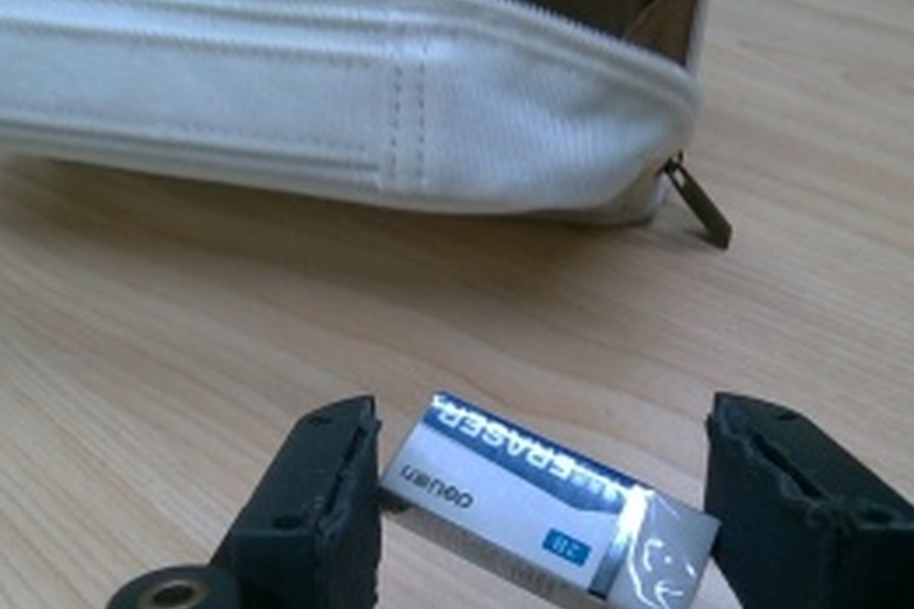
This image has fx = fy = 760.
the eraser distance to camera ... 0.09 meters
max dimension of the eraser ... 0.04 meters
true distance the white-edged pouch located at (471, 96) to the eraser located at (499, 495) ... 0.08 meters
